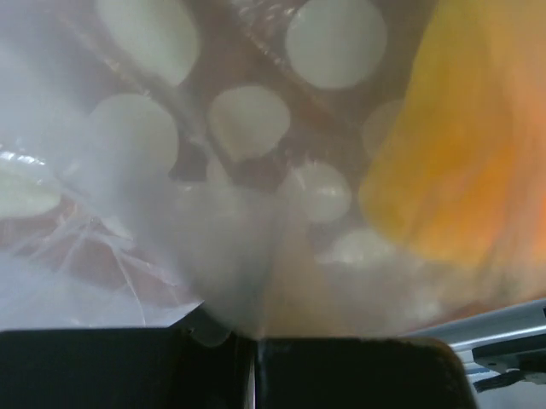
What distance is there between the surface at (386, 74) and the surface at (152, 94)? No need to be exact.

Around 8 centimetres.

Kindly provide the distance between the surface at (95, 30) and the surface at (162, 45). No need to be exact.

Around 2 centimetres.

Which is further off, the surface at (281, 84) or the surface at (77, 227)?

The surface at (77, 227).

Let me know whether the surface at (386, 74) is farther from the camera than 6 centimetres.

Yes.

